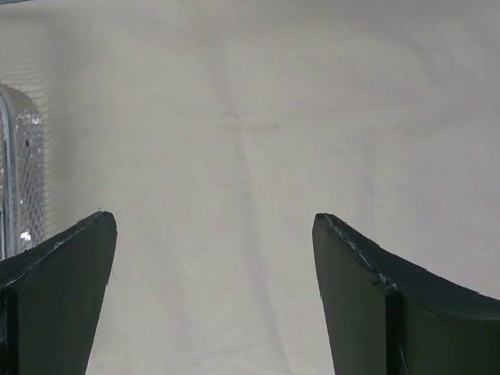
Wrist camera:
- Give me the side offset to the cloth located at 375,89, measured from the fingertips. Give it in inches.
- right by 4.3 in
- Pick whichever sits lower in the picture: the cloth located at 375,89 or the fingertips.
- the fingertips
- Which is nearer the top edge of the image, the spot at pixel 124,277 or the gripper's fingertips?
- the gripper's fingertips
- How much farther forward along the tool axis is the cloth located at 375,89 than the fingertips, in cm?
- approximately 17.1 cm
